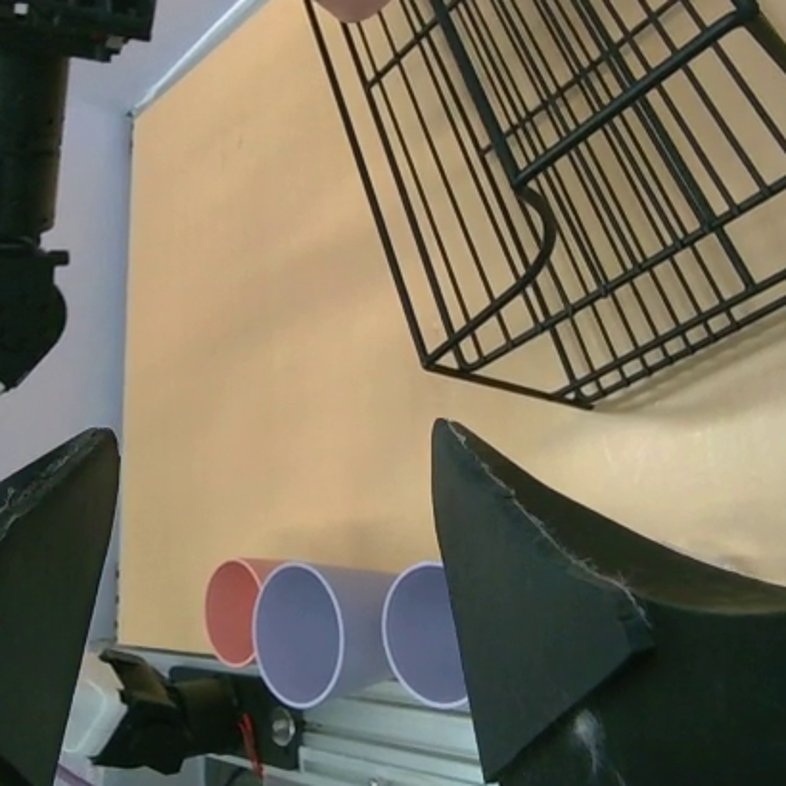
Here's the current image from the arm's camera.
How far to go forward till I'm level with the dish rack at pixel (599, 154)? Use inches. No need to be exact. Number only. 14
What left-right shift would put the TCP in line with the dish rack? Use inches. No need to be exact. Number only. Count right as positive. +8
